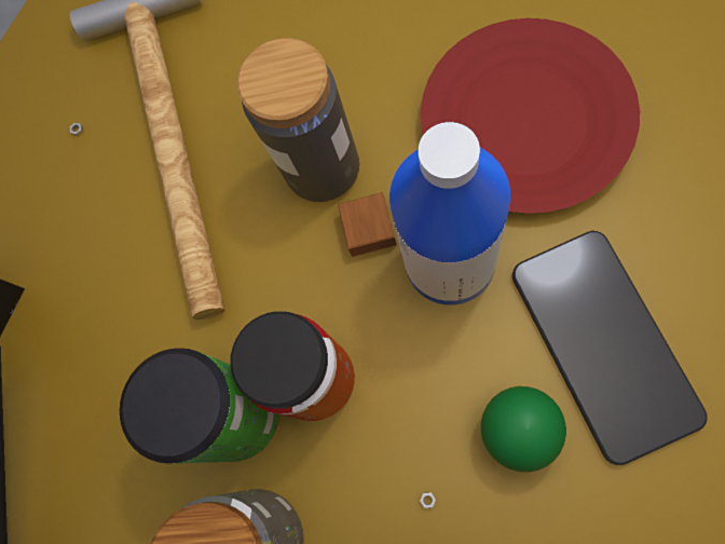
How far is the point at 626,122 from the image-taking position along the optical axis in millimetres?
508

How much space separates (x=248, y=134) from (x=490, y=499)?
1.138ft

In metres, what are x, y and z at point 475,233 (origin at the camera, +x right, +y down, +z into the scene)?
(0.062, -0.021, 0.366)

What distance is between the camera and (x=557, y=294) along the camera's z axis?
0.488 metres

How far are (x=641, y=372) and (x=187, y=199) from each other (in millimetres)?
365

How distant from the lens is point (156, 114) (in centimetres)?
55.3

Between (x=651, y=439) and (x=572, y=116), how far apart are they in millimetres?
254

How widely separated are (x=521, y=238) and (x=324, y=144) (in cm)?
17.2

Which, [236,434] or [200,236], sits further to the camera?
[200,236]

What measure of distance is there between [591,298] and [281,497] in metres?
0.266

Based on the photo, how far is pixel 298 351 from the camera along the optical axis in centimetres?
39.3

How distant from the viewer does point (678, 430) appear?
17.82 inches

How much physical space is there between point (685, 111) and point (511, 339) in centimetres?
23.1

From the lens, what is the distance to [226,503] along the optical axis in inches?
15.57

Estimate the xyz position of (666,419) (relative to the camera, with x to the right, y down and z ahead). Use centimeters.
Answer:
(21.1, 10.2, 45.6)

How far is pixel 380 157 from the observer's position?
1.787 feet

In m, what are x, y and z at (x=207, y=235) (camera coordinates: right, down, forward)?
(-0.125, -0.029, 0.546)

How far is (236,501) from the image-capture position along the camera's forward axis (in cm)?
39.8

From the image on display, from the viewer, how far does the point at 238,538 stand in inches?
14.69
